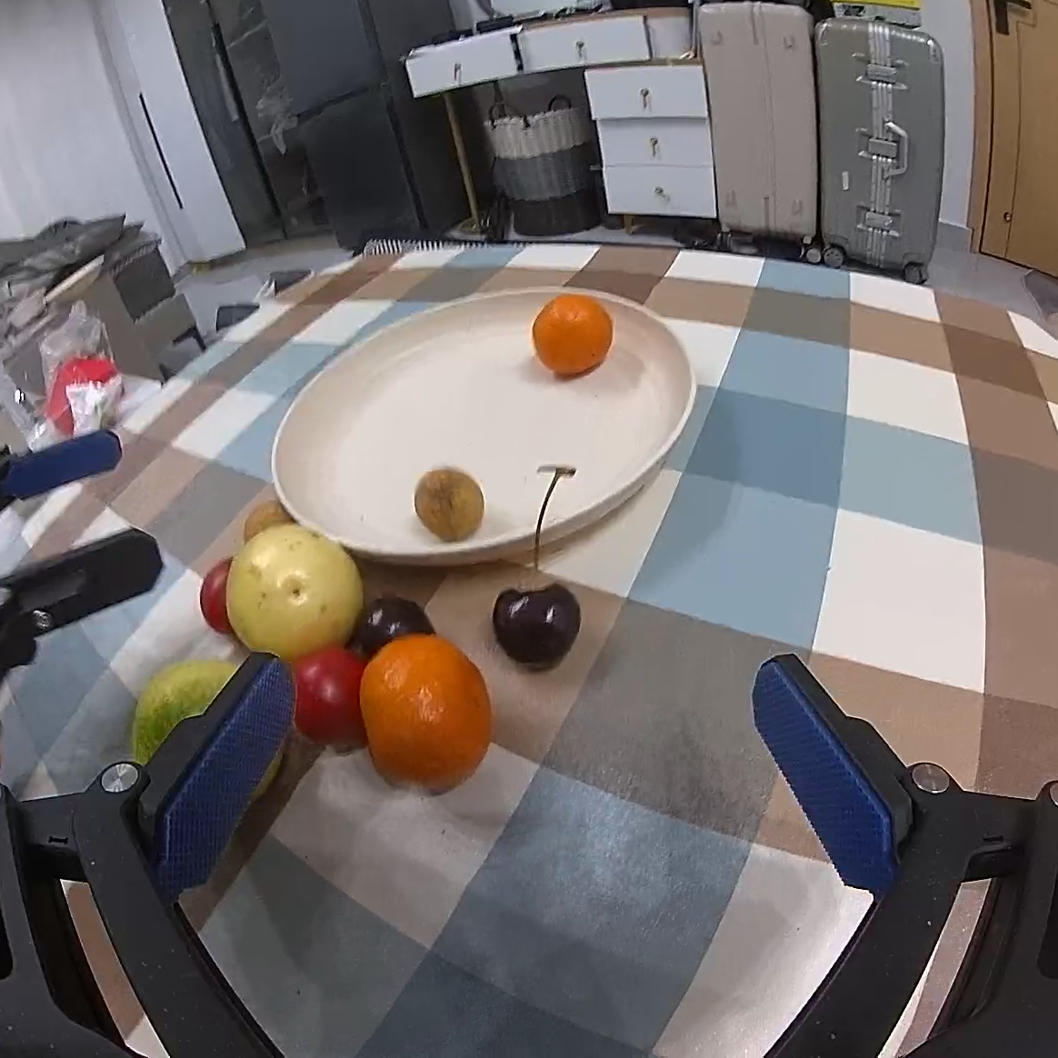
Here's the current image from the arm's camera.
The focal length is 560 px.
Input: Were the photo reflected across its horizontal midline, where would the checked cloth seen at (773, 438) end up, right or left?
Output: right
Input: If this photo were flipped left to right, which half would the part of the checked cloth seen at (773, 438) appear in, left or right?
Output: left
